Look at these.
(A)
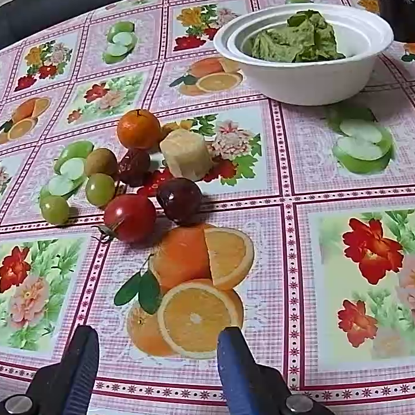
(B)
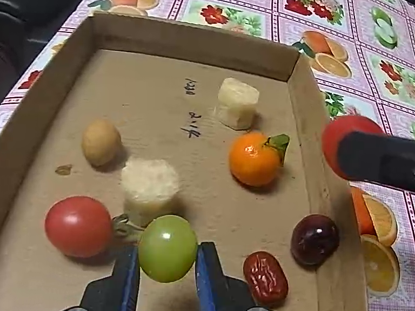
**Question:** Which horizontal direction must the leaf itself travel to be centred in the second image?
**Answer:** left

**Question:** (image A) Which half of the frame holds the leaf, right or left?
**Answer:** left

